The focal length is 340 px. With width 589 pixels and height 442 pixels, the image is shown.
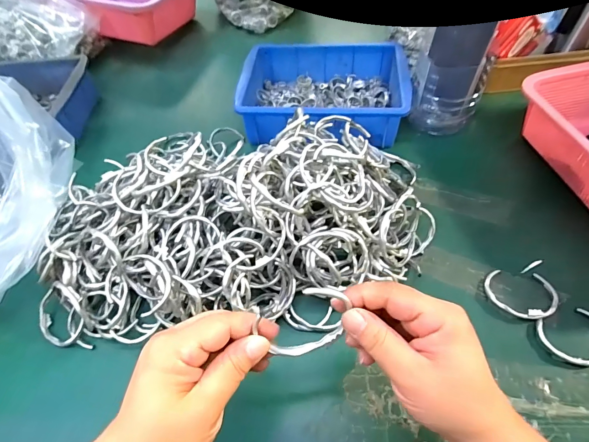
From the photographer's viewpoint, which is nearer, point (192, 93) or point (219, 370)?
point (219, 370)

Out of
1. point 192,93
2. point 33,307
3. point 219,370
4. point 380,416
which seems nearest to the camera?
point 219,370

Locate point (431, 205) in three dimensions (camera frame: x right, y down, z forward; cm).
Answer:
(17.6, -2.0, 43.5)

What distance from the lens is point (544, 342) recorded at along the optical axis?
1.086 ft

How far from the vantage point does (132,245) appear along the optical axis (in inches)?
13.61

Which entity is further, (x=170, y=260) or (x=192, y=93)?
(x=192, y=93)

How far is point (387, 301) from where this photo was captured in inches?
8.34

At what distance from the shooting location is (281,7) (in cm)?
71.9

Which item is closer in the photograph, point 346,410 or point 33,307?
point 346,410

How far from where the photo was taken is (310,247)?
0.330m

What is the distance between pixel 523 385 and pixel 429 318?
19.4 cm

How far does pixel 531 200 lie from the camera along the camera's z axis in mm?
435

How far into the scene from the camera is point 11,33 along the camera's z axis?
0.609 m

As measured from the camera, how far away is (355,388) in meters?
0.320

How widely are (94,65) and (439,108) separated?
25.46 inches

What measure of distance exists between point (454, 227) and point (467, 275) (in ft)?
0.213

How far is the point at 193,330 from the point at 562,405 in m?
0.331

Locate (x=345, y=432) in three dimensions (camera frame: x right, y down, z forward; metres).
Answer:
(0.045, 0.188, 0.303)

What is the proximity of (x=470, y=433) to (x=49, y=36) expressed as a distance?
2.699 feet

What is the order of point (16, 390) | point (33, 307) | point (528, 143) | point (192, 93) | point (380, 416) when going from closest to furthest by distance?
point (380, 416) → point (16, 390) → point (33, 307) → point (528, 143) → point (192, 93)

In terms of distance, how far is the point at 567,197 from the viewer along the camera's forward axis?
0.430 m

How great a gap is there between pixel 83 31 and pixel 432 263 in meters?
0.729

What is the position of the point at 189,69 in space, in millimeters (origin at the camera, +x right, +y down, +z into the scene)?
(-214, -309, 693)
